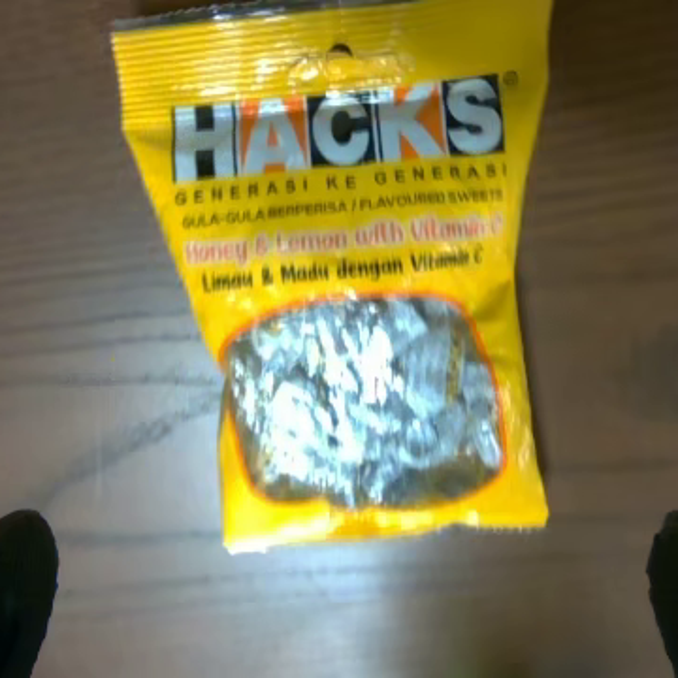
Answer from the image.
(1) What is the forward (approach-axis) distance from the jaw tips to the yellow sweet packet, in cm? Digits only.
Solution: 9.4
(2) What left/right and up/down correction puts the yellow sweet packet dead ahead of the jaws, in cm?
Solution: left by 0.5; up by 5.7
